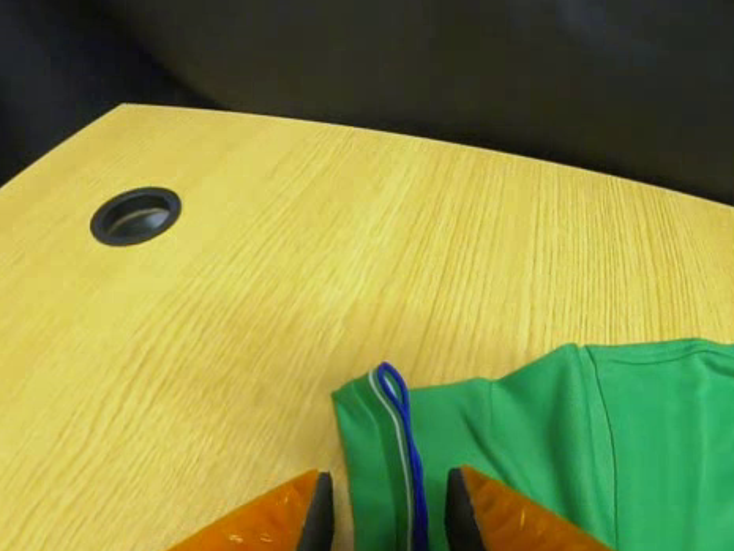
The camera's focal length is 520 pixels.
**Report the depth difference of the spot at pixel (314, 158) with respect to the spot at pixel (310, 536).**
18.6 cm.

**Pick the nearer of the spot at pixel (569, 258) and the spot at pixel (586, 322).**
The spot at pixel (586, 322).

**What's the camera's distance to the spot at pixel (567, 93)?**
27.0 cm.

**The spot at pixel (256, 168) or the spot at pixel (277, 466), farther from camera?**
The spot at pixel (256, 168).

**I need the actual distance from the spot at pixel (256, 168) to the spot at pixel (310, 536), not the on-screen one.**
23.5 cm.

